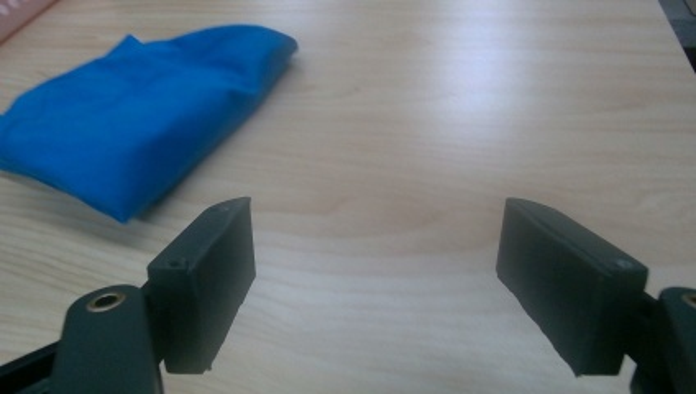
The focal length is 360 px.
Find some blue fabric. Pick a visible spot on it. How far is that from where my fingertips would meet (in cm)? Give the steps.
Where the fingertips would meet: pixel (375, 217), depth ≈ 11.2 cm
Blue fabric: pixel (109, 130), depth ≈ 20.6 cm
Ahead = object depth - fingertip depth = 20.6 - 11.2 = 9.4 cm
Right of the fingertips ≈ -14.7 cm
Down from the fingertips ≈ -4.5 cm
Distance = √(ahead² + right² + down²) = √(9.4² + (-14.7)² + (-4.5)²) = 18.0 cm
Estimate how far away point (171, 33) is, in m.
0.34
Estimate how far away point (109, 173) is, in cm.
18.8
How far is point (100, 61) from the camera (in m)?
0.26
